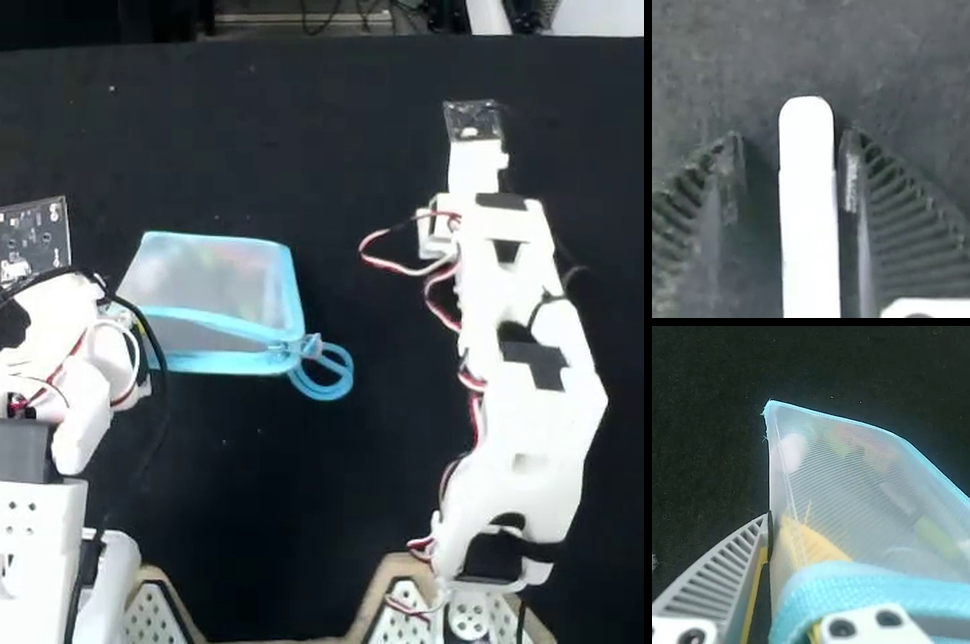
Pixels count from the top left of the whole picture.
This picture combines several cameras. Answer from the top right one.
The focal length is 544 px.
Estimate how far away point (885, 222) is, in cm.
9.9
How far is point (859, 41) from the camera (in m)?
0.119
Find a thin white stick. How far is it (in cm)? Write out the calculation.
Location: (808, 221)
Opposite edges: (781, 237), (838, 236)
Span in pixels = sqrt((838 - 781)^2 + (237 - 236)^2) = 57 px
True span ≈ 1.2 cm
Distance = focal length * true span / span in pixels = 544 * 1.2 / 57 = 11.5 cm
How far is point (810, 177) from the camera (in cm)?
11.4
